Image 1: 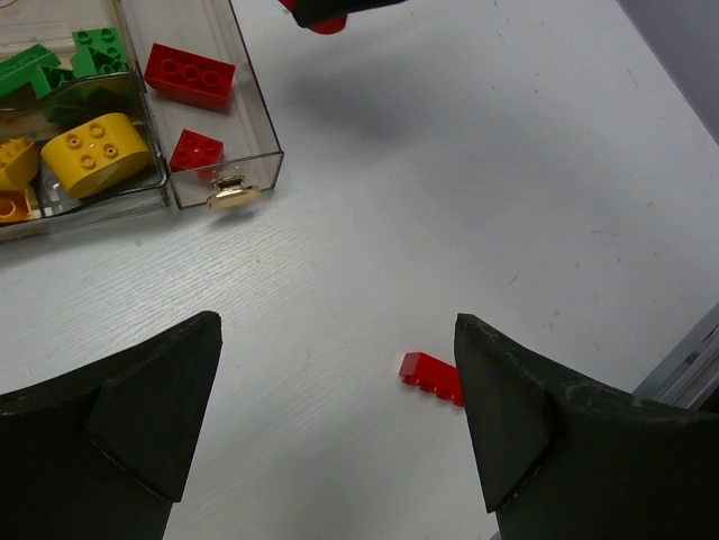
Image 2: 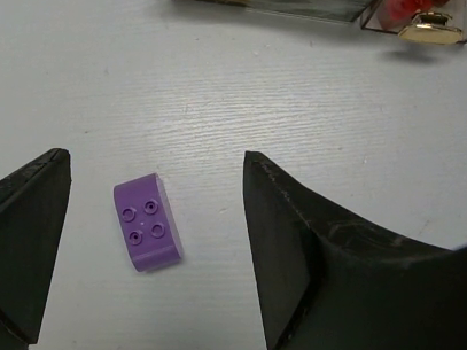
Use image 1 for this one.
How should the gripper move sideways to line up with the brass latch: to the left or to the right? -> left
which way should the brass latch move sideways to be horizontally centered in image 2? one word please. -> left
